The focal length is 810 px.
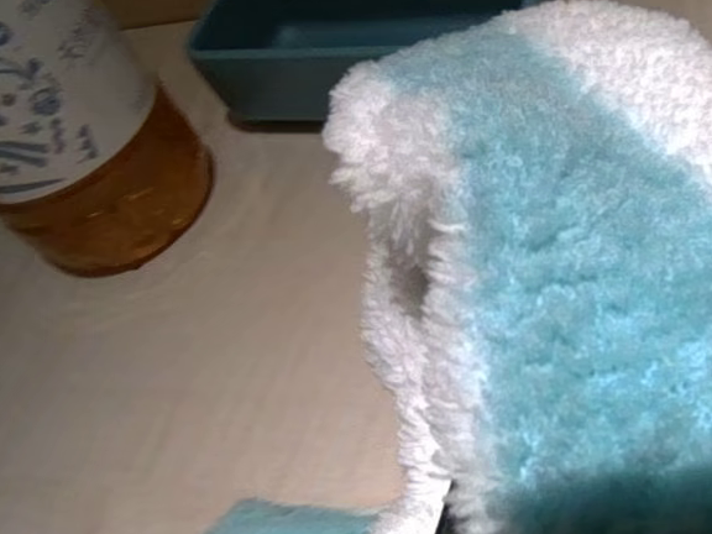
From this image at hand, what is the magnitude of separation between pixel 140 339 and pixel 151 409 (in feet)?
0.090

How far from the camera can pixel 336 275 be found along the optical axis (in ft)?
0.816

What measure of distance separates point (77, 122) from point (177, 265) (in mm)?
56

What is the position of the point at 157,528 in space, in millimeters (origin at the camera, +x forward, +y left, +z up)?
(218, 51, -69)

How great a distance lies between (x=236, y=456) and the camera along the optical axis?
0.730 feet

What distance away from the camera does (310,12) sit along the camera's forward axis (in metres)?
0.303

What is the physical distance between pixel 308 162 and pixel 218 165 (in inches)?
1.41

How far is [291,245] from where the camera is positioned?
0.861ft

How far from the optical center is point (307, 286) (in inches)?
9.84

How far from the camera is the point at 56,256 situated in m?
0.279

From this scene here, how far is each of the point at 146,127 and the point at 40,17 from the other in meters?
0.042

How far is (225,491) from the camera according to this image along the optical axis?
21.7 centimetres

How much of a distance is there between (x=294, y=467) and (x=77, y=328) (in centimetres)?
10.0

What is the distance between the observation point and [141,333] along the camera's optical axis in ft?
0.865

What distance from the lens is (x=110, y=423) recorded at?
24.6cm

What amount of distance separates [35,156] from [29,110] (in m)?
0.015

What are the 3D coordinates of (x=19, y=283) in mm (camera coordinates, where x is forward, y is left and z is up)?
(299, 113, -7)

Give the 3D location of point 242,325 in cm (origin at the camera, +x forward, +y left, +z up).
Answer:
(25.0, 3.3, -1.8)
